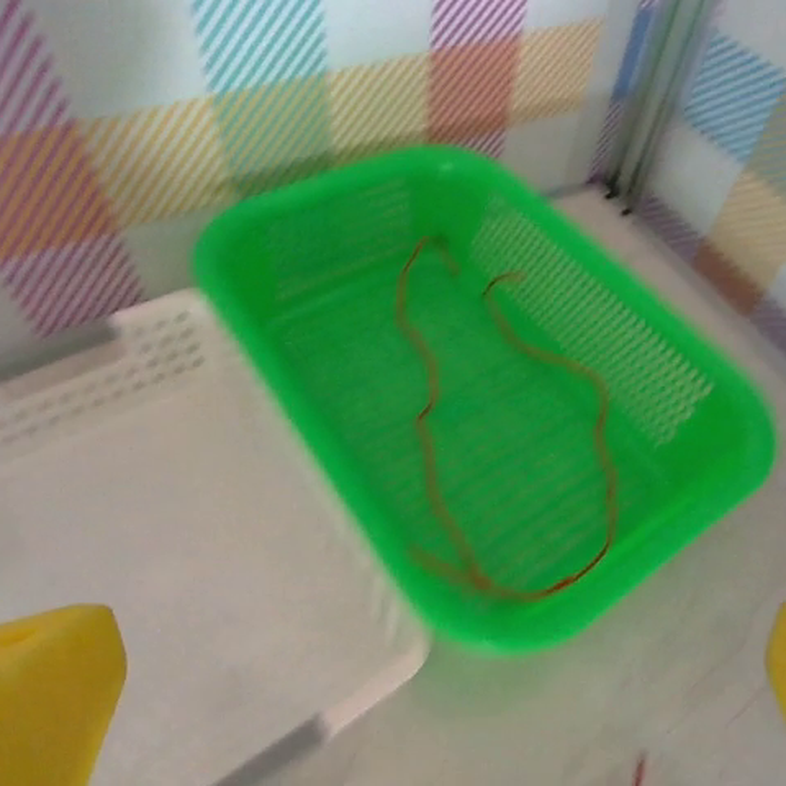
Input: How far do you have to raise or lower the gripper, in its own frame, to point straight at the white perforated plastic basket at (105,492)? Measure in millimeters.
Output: 177 mm down
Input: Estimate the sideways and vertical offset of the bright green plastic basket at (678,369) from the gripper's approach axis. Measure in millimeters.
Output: 166 mm to the right, then 106 mm down
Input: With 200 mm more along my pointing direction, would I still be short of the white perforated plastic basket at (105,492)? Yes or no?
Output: yes
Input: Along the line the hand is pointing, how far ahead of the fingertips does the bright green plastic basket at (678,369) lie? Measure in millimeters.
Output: 338 mm
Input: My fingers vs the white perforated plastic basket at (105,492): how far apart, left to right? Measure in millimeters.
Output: 227 mm to the left
